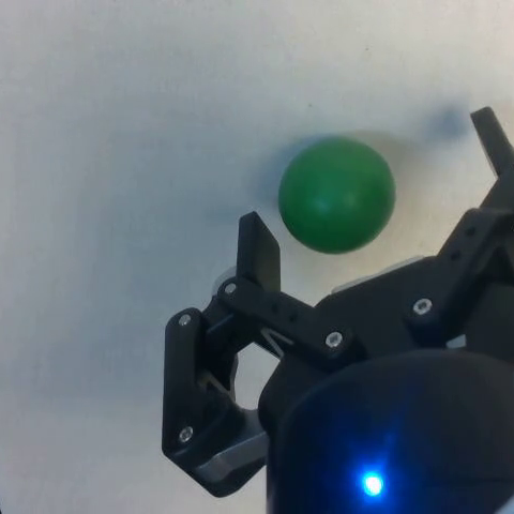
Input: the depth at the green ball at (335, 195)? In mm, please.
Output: Its depth is about 226mm.
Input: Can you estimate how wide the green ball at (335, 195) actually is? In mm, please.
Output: Best guess: 43mm.
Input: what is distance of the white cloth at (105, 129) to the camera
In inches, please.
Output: It's 10.1in away.
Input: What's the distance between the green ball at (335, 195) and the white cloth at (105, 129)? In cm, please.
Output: That's roughly 9.8cm.
